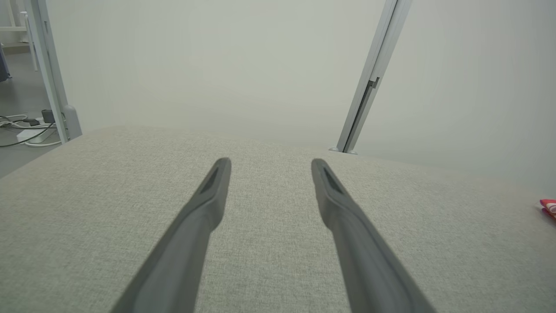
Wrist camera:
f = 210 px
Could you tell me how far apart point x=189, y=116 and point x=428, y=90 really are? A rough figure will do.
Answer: about 81 cm
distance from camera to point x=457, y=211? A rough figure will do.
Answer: about 33 cm
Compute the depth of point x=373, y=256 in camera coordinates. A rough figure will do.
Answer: about 6 cm
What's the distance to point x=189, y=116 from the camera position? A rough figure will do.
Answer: about 75 cm
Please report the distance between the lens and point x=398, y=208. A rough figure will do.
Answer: about 31 cm
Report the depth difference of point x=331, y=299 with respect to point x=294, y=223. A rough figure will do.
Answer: about -7 cm
